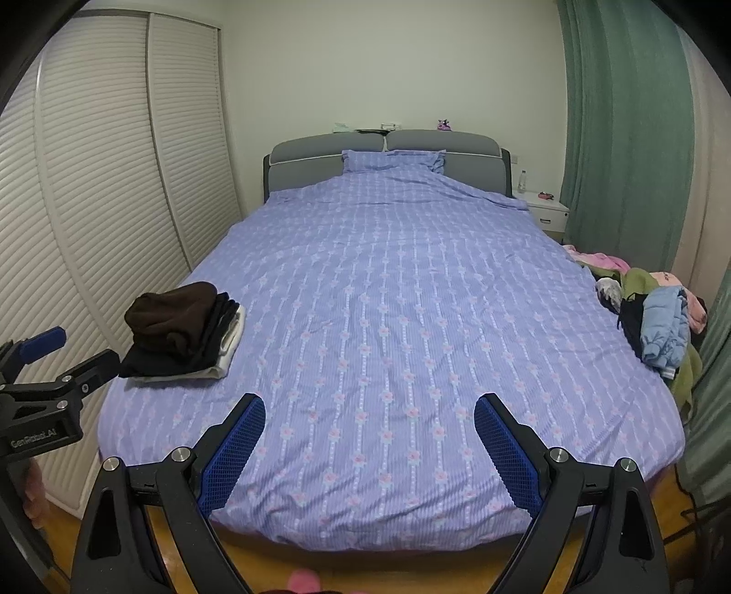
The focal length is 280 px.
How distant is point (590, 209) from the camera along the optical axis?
1.519m

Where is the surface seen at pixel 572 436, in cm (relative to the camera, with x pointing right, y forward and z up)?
(42.3, 43.3, -25.0)

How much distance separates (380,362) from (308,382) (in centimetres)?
16.4

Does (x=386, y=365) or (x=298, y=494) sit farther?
(x=386, y=365)

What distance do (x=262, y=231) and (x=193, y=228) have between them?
0.860 meters

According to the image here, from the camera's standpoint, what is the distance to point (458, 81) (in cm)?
155.1

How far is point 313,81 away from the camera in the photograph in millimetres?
1647

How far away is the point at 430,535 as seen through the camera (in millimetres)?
375

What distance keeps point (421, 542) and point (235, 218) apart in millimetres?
2610

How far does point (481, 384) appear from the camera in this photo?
55.8 centimetres

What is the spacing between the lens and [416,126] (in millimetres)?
1855

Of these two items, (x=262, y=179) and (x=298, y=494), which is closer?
(x=298, y=494)

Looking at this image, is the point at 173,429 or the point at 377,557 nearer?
the point at 377,557

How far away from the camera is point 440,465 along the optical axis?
44.6 cm

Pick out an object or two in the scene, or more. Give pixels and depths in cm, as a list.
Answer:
- grey headboard (415, 140): 175.1 cm

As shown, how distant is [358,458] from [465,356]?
32.8cm

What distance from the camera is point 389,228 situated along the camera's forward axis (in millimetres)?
1157

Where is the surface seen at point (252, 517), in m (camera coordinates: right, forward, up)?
(-0.209, 0.386, -0.366)
